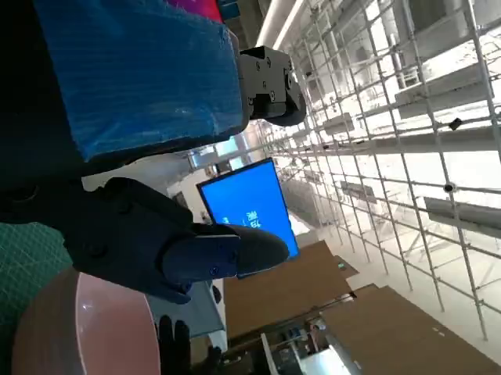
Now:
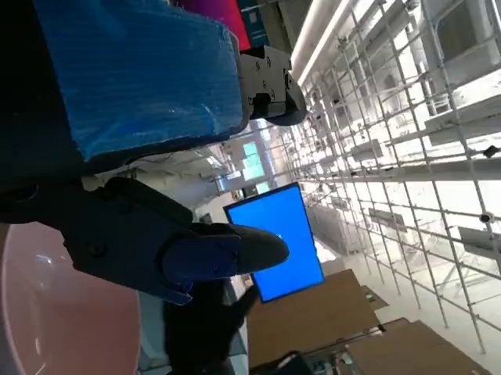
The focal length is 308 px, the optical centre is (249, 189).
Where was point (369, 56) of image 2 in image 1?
[341, 27]
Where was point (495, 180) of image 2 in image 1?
[459, 151]
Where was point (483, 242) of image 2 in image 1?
[446, 211]
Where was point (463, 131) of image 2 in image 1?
[431, 104]
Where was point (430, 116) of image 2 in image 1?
[400, 89]
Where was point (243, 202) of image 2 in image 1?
[217, 179]
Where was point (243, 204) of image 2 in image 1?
[216, 181]
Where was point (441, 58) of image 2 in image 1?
[411, 30]
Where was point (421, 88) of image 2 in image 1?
[391, 61]
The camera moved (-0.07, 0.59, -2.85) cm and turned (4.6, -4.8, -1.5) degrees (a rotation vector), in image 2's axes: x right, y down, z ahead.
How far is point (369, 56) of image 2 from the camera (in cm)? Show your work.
In image 1: (341, 27)
Lens distortion: small
With the camera's turn undone = (341, 27) rotated by (-4.6, 4.8, 1.5) degrees = (370, 56)
Shift in x = 370 - 369 = 1 px, too small to triangulate
Estimated depth: about 388.8 cm
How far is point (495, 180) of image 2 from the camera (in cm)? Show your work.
In image 1: (459, 151)
Lens distortion: small
With the camera's turn undone = (459, 151) rotated by (-4.6, 4.8, 1.5) degrees = (498, 180)
Shift in x = 498 - 495 = 3 px, too small to triangulate
Estimated depth: about 248.5 cm
